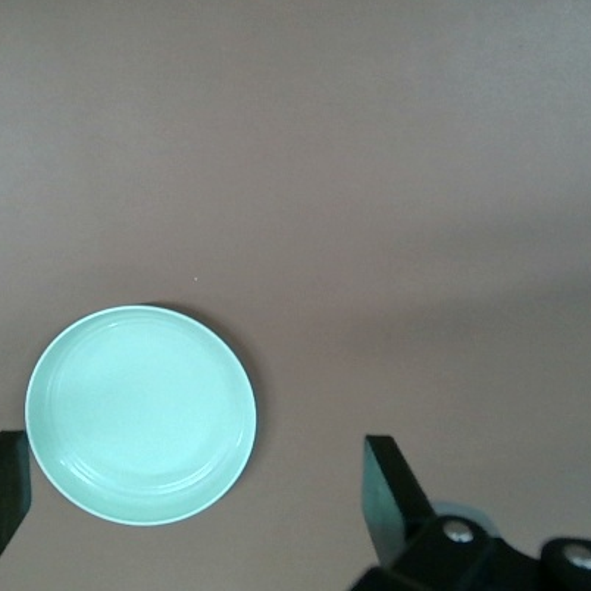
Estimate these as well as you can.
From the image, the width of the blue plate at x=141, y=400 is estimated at 199 mm.
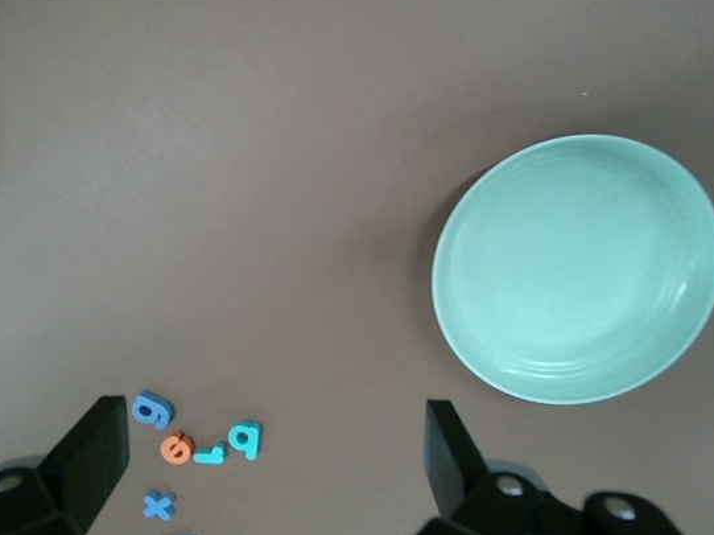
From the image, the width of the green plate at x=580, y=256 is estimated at 198 mm.
